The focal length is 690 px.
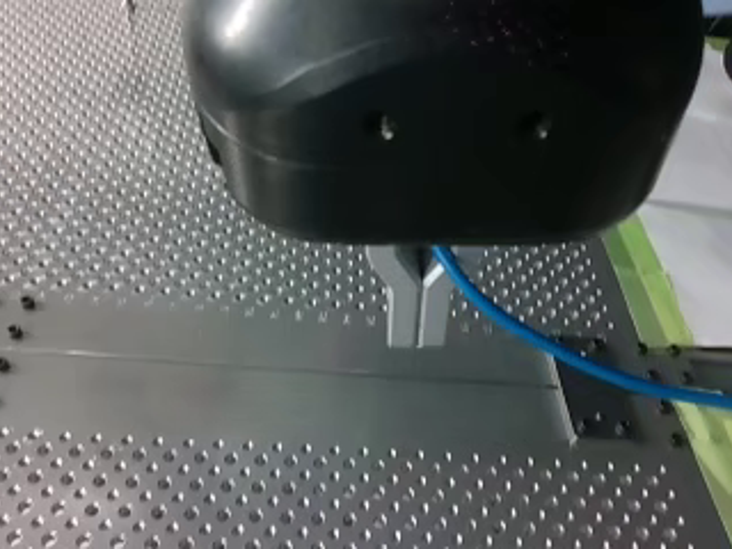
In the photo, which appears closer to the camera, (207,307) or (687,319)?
(207,307)

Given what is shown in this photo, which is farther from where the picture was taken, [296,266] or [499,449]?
[296,266]

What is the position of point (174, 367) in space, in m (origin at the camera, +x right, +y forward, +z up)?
(-0.141, 0.513, -0.069)

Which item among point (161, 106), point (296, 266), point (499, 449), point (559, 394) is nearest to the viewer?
point (499, 449)

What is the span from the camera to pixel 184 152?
70.5 centimetres

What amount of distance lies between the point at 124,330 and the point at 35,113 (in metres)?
0.32

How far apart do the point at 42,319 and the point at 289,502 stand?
24.0 cm

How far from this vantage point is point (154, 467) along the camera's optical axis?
0.45 metres

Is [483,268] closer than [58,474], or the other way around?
[58,474]

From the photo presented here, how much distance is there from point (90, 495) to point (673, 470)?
40.5 centimetres

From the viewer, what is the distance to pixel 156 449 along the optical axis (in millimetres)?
463

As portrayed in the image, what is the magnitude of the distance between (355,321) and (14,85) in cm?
46.9

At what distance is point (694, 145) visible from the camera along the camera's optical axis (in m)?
0.88

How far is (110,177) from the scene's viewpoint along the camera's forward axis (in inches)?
25.99

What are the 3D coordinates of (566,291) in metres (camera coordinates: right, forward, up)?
(0.182, 0.631, -0.016)

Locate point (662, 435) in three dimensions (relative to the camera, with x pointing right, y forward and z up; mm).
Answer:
(226, 527, -123)

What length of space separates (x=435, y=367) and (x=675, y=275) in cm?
28.0

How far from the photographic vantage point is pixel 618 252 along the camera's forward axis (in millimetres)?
681

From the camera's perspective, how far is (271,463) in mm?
466

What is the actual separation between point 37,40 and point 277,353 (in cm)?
53.7

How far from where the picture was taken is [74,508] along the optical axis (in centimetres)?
42.6

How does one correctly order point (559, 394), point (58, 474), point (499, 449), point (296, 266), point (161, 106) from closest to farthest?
point (58, 474) → point (499, 449) → point (559, 394) → point (296, 266) → point (161, 106)

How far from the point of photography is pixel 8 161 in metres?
0.66
